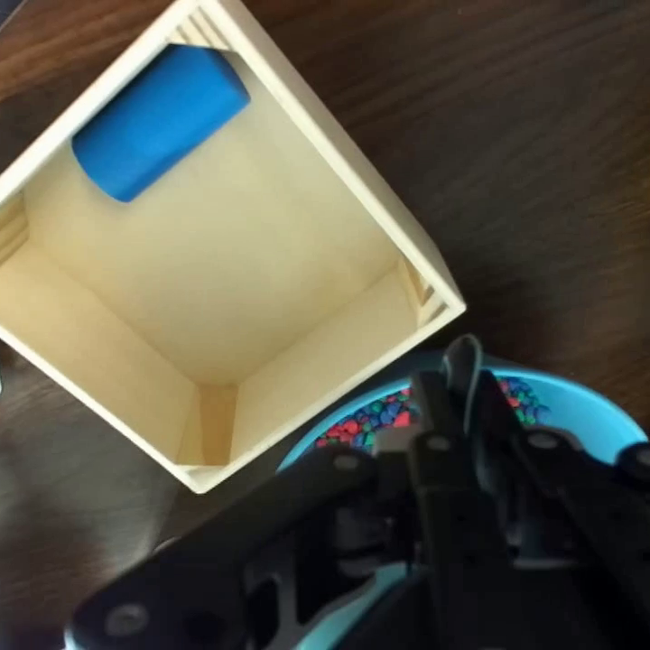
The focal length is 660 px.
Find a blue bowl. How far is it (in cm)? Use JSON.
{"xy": [595, 415], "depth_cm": 27.5}
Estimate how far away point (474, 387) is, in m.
0.154
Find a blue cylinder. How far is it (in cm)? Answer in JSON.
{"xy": [162, 121], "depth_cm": 23.1}
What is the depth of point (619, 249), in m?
0.295
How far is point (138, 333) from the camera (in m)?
0.303
